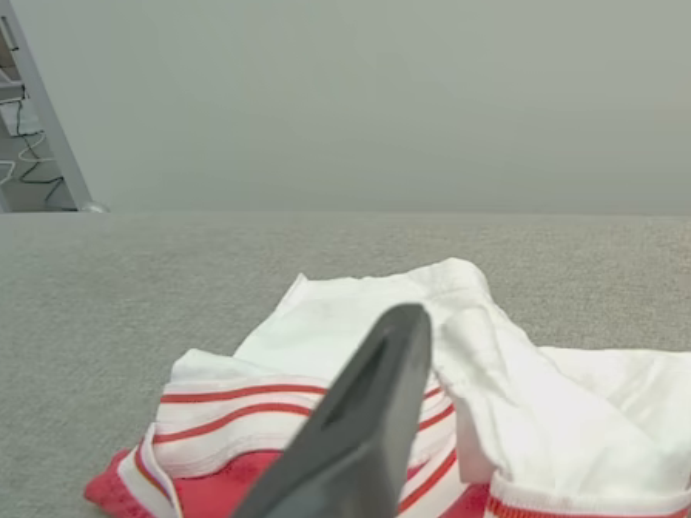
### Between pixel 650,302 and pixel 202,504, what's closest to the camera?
pixel 202,504

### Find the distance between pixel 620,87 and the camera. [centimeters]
60

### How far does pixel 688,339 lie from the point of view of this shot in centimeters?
31

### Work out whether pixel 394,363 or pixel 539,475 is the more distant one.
pixel 539,475

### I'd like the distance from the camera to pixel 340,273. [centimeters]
43

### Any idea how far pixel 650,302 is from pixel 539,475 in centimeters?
21

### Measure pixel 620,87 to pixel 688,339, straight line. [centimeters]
35

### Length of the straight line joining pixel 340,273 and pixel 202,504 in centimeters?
19

